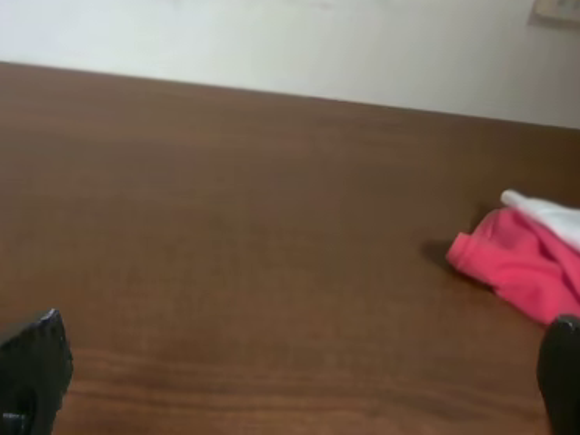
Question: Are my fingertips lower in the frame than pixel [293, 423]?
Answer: no

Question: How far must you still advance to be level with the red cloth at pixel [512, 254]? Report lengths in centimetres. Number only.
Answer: 23.8

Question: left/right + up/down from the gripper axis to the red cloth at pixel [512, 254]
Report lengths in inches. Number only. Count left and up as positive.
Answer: -6.0, -6.0

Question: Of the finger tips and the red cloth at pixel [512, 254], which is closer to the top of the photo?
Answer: the red cloth at pixel [512, 254]

